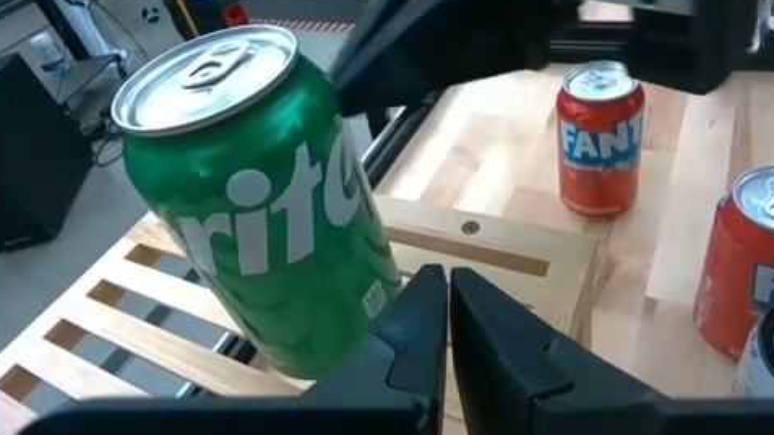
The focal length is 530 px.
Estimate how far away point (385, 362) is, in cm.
6.5
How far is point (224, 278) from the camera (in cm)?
15.5
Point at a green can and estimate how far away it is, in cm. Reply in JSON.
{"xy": [240, 159], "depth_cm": 13.2}
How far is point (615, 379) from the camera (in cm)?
6.1
